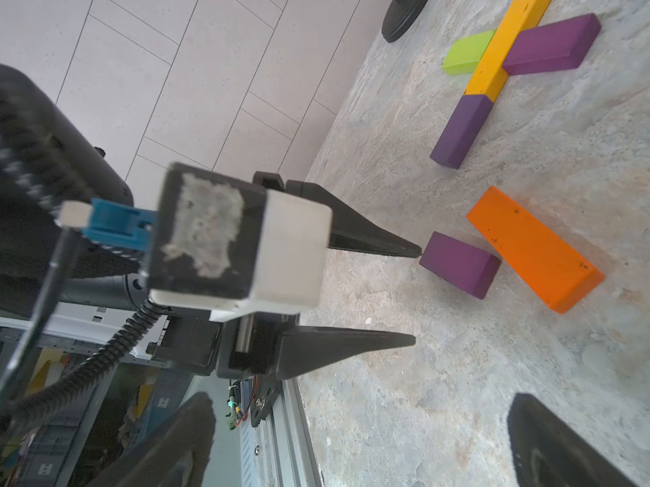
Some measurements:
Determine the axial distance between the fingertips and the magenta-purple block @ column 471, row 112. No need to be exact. 0.22 m
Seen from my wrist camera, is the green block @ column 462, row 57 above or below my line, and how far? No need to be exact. Up 0.10 m
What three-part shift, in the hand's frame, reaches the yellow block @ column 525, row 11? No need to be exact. Right 0.14 m, up 0.13 m, forward 0.25 m
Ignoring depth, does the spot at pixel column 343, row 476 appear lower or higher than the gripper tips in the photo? Lower
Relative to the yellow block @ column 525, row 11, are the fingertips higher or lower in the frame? Lower
